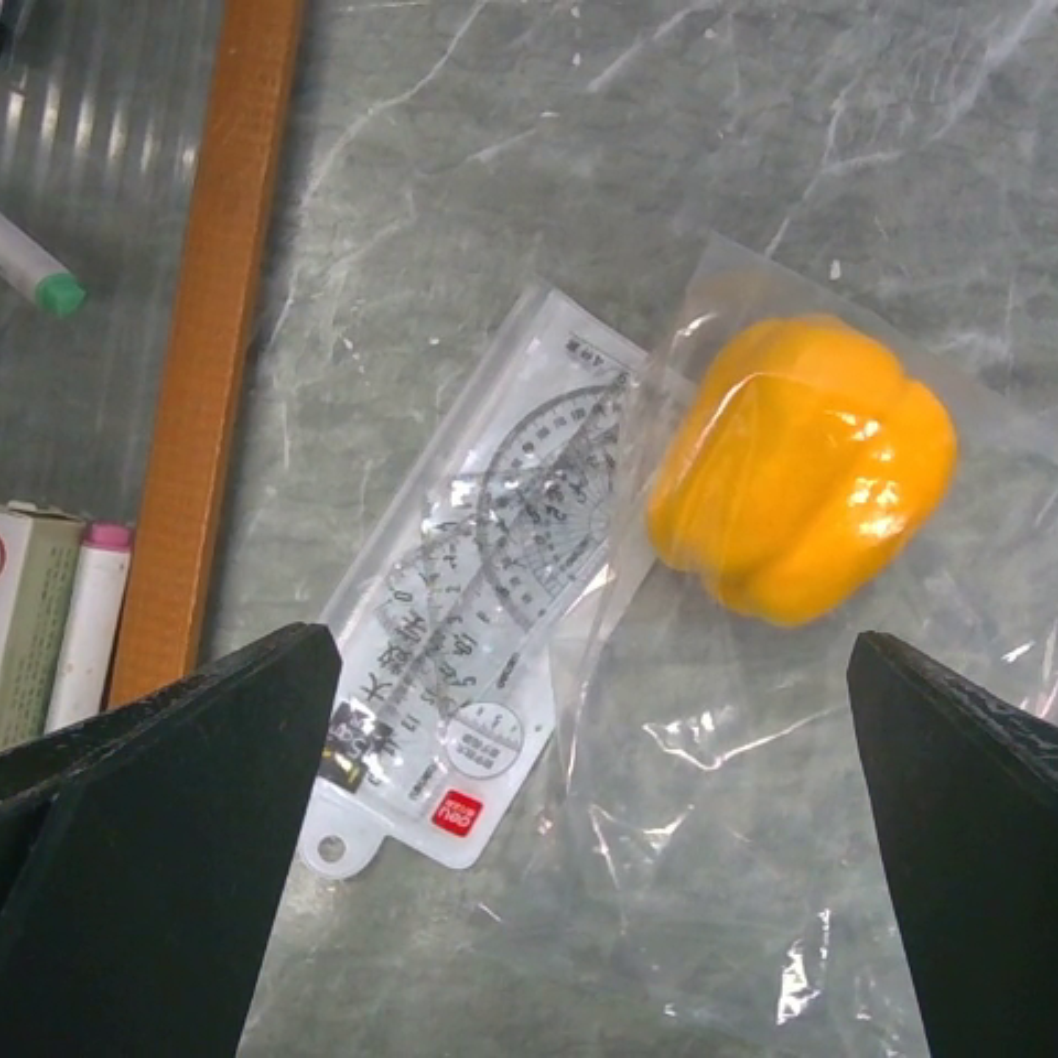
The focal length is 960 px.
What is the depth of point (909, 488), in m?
0.26
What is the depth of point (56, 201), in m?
0.28
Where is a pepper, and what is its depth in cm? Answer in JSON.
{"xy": [807, 461], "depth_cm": 25.4}
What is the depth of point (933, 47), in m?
0.33
